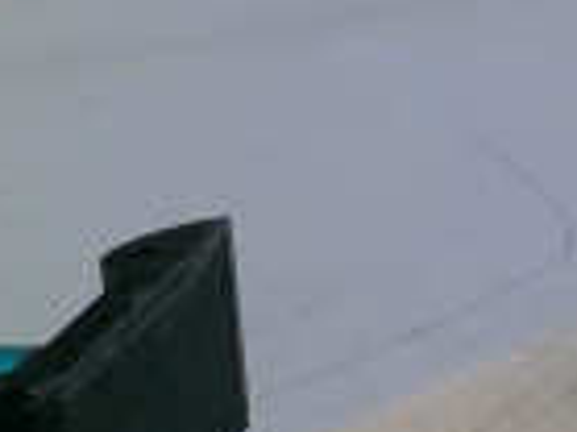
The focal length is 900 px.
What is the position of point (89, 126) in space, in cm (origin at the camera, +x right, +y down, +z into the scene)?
(-5.9, -2.7, 29.9)

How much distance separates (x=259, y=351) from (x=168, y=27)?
174 millimetres

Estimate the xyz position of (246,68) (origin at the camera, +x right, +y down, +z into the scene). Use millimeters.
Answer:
(-13, -53, 335)

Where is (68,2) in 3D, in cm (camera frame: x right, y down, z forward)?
(-8.1, -8.1, 37.1)

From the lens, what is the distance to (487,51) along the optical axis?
0.358 metres

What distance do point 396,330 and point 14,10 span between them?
21.1 cm

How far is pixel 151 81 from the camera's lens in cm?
32.4

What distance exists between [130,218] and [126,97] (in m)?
0.066

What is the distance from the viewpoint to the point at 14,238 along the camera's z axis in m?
0.253

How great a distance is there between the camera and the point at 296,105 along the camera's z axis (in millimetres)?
315

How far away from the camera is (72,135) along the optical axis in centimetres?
29.4

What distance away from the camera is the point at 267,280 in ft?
0.794

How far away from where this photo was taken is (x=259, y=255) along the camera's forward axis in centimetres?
25.0

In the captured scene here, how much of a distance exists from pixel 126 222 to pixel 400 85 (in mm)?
121

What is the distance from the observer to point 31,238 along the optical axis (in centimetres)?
25.3

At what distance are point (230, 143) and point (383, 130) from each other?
0.050 m

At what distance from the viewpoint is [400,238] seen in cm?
25.7
